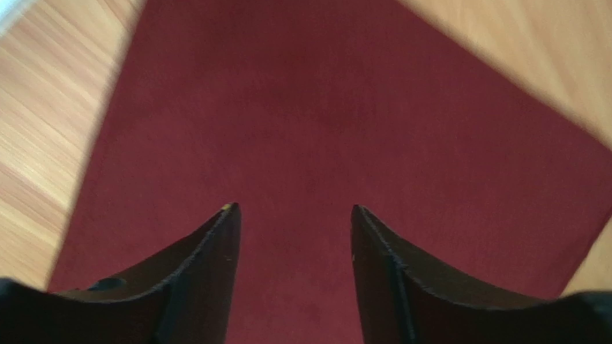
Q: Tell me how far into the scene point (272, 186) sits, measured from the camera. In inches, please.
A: 11.1in
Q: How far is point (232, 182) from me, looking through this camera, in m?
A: 0.272m
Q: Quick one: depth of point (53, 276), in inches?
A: 10.1in
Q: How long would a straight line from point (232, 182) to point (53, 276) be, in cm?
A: 13.9cm
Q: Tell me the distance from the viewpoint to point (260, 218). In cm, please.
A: 28.8cm
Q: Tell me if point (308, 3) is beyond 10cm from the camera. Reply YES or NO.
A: YES
